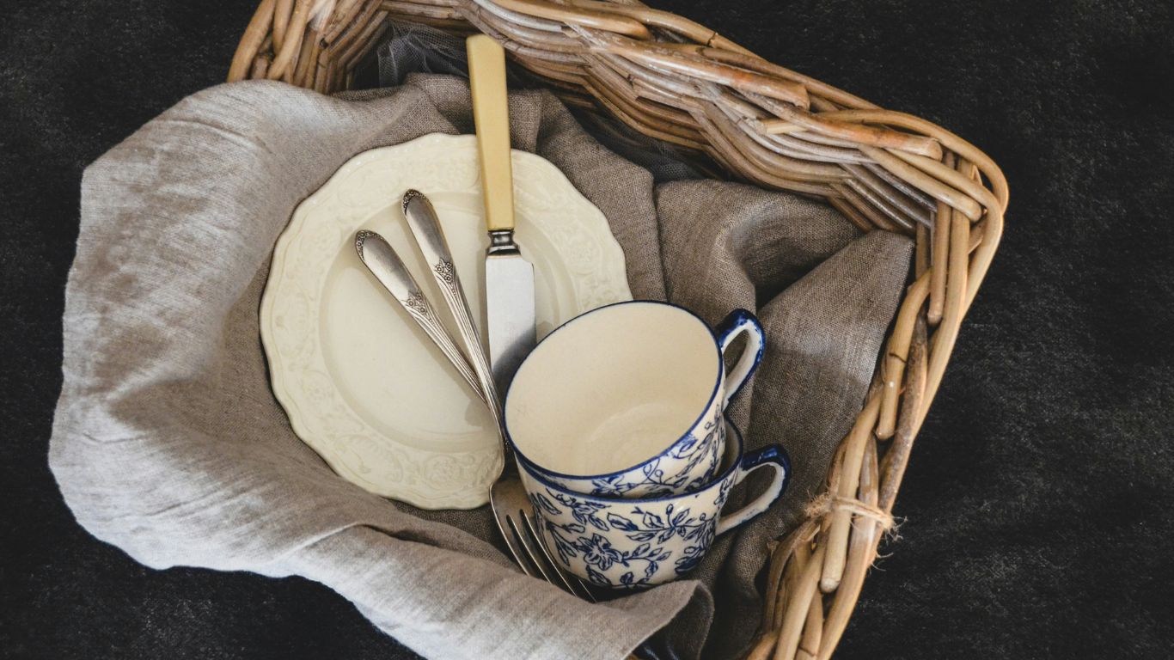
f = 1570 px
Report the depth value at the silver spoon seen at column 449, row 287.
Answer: 777 millimeters
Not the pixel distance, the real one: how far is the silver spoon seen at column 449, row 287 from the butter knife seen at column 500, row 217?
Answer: 44 millimeters
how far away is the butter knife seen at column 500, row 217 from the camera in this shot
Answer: 786 millimeters
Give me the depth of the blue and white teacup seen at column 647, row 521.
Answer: 694 millimeters
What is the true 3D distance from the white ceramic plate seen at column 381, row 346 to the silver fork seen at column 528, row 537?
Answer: 120 millimeters
